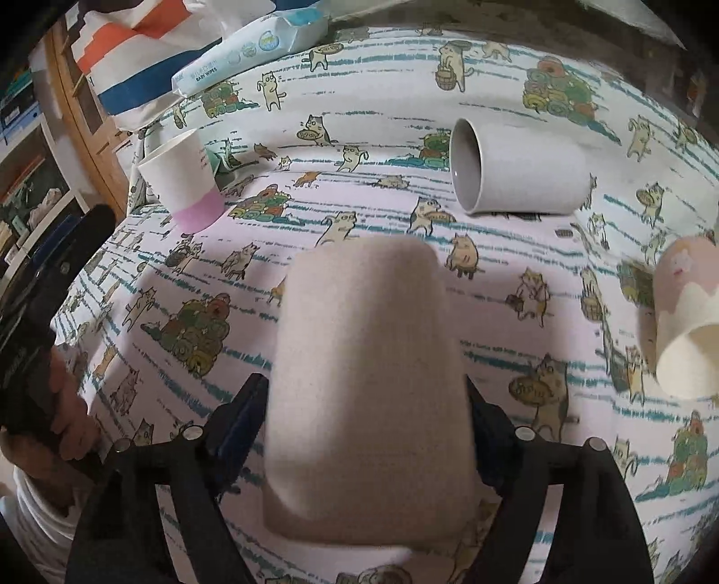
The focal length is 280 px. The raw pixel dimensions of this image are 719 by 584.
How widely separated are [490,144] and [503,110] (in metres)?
0.075

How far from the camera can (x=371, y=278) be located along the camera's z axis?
98 millimetres

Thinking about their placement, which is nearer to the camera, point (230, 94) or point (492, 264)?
point (492, 264)

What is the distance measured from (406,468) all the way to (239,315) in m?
0.157

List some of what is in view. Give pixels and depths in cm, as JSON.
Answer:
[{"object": "grey cup", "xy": [516, 175], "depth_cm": 15.8}]

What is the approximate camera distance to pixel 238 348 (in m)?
0.166

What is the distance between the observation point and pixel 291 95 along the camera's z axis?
23.1 centimetres

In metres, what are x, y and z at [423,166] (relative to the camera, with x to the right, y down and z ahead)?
(0.069, -0.146, 0.267)

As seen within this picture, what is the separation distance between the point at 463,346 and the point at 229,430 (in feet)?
0.401

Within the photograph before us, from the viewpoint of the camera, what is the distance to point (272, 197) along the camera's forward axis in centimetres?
28.0

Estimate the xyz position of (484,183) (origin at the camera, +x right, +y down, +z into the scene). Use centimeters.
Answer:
(8.6, -8.1, 16.3)

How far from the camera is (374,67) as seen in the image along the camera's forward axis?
187 millimetres

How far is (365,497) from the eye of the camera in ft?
0.200

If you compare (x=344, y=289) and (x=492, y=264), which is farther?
(x=492, y=264)

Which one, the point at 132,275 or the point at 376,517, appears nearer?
the point at 376,517

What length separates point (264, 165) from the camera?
13.11 inches

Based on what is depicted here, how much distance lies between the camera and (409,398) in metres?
0.077

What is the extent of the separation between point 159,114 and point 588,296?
60.0 cm
